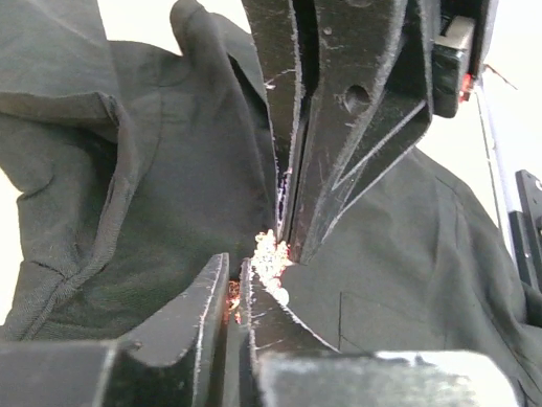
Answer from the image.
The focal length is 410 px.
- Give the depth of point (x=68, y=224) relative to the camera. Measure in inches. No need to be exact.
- ~8 inches.
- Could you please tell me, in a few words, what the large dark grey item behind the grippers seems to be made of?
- Woven fabric
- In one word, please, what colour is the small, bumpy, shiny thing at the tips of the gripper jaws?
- Copper
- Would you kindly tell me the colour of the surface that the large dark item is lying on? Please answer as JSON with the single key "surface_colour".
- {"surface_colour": "white"}
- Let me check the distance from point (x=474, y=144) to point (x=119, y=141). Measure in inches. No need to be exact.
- ~17 inches.
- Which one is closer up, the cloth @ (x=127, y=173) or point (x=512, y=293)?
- The cloth @ (x=127, y=173).
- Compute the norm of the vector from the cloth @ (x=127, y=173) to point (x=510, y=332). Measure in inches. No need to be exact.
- ~12 inches.
